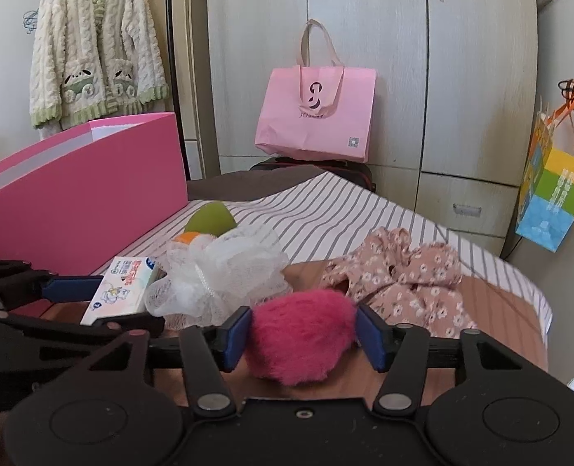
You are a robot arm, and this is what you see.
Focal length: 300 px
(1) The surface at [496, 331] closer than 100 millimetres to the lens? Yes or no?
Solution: no
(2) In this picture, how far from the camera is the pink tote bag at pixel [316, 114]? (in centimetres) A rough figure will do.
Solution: 77 centimetres
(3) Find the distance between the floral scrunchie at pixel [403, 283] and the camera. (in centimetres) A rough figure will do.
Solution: 18 centimetres
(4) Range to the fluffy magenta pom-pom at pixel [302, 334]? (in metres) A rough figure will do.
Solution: 0.11 metres
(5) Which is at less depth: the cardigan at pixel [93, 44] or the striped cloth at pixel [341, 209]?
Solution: the striped cloth
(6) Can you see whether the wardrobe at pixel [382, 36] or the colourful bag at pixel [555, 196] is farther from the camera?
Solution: the wardrobe
